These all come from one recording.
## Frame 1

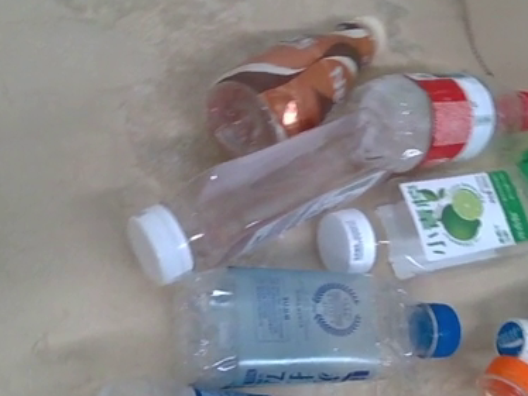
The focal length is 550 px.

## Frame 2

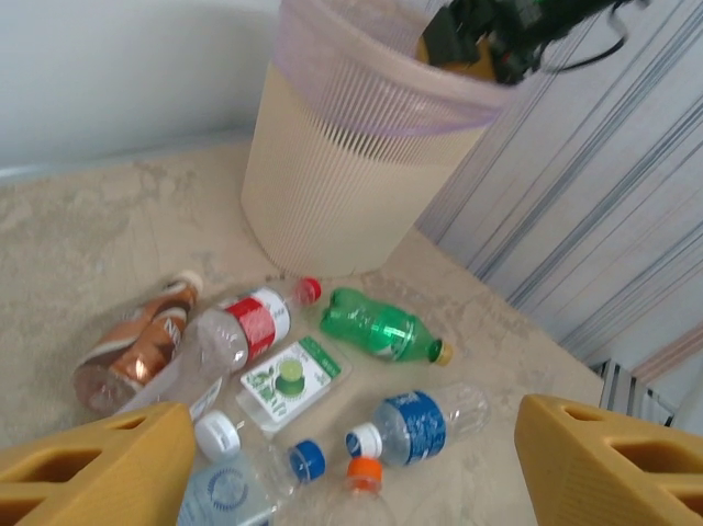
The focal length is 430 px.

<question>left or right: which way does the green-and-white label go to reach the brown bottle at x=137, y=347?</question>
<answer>left</answer>
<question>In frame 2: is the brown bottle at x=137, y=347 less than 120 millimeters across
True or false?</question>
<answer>true</answer>
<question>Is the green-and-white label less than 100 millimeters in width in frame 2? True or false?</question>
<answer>true</answer>
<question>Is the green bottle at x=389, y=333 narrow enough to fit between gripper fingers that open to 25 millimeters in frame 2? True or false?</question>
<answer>false</answer>
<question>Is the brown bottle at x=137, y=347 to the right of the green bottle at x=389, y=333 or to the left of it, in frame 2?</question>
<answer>left</answer>
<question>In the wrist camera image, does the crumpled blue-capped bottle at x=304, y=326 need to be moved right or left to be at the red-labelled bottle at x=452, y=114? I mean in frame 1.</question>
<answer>right</answer>
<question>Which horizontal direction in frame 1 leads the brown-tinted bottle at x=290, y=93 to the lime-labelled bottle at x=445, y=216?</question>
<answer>right</answer>
